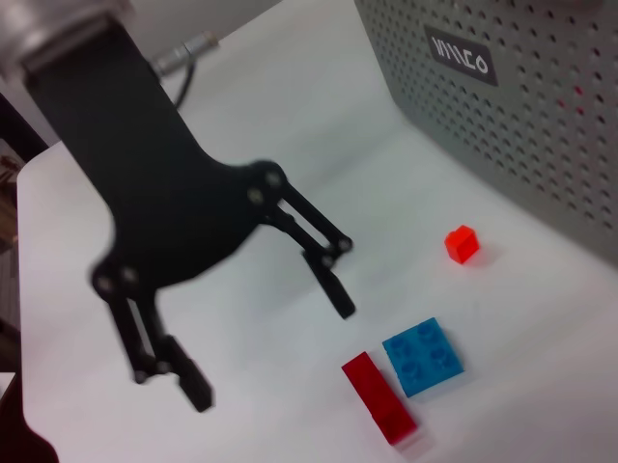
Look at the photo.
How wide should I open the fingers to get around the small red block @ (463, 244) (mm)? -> 19
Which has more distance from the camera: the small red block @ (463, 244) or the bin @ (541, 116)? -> small red block
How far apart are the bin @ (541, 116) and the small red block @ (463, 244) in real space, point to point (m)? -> 0.091
